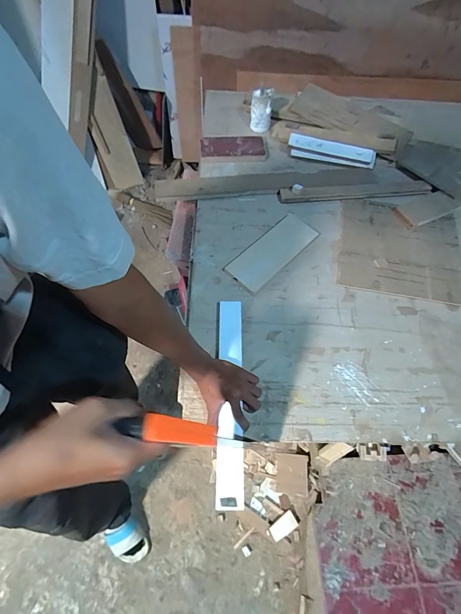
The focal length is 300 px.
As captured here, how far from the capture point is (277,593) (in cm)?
98.3

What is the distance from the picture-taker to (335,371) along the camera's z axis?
62.8cm

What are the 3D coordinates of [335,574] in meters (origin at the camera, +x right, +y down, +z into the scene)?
(0.322, 0.818, 0.922)

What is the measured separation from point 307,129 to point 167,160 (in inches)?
43.10

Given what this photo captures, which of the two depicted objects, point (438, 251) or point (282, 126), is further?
point (282, 126)

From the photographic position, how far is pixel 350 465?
3.507 ft

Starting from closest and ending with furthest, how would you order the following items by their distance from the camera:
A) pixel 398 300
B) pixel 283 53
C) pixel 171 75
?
1. pixel 398 300
2. pixel 283 53
3. pixel 171 75

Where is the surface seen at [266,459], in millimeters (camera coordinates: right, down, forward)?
(139, 586, 1155)

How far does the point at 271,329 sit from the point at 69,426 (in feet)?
1.561

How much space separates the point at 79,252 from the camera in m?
0.259

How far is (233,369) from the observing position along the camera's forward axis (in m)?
0.591

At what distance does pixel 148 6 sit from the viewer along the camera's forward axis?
47.37 inches

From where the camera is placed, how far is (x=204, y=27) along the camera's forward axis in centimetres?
117.4

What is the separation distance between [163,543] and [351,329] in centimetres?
98.7

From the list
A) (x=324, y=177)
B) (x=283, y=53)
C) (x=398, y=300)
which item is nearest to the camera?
(x=398, y=300)

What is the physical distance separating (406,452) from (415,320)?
0.676 metres

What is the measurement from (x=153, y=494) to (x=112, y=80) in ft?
6.117

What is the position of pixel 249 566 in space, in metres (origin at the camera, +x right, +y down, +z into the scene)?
(0.063, 0.873, 1.018)

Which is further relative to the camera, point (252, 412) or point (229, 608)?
point (229, 608)

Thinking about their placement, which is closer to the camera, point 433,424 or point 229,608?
point 433,424

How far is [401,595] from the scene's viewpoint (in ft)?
2.946

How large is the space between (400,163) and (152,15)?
3.810 ft

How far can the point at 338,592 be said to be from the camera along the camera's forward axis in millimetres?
899
